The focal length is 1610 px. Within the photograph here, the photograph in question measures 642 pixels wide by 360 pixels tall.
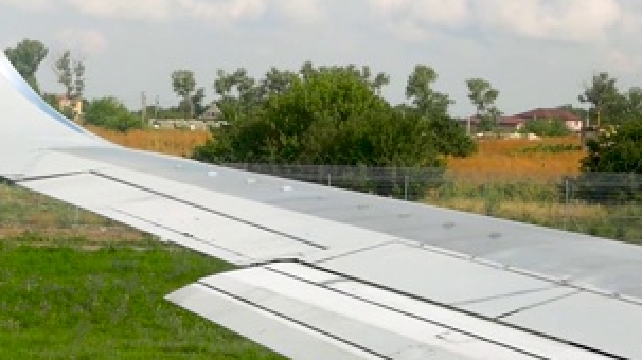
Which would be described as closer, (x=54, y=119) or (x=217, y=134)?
(x=54, y=119)

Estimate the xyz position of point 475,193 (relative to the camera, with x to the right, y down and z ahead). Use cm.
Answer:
(286, 25, 3023)

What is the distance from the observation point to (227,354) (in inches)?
518

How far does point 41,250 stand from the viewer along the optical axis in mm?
23166

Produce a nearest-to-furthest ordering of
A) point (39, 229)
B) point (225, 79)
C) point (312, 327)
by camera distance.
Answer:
point (312, 327) → point (39, 229) → point (225, 79)

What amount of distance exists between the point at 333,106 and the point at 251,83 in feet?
87.8

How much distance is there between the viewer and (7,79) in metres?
4.73

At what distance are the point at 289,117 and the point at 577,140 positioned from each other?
29.2 metres

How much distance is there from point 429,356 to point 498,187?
27.5m

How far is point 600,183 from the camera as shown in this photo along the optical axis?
29341mm

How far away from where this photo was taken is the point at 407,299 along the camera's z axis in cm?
340

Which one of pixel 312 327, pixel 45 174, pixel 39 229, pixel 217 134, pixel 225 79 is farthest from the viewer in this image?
pixel 225 79

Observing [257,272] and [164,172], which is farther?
[164,172]

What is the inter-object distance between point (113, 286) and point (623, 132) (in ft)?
68.9

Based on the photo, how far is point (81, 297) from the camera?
16.9 metres

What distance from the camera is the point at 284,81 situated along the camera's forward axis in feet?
207

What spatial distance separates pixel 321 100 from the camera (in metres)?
38.4

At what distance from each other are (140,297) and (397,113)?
19372mm

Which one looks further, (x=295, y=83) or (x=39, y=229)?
(x=295, y=83)

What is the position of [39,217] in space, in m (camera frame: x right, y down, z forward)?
(-5.23, 0.69, 29.60)

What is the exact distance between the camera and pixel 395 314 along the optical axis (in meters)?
3.28

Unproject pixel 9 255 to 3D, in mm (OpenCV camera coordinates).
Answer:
(-4286, 1041, 21923)

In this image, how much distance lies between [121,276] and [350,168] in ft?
39.0
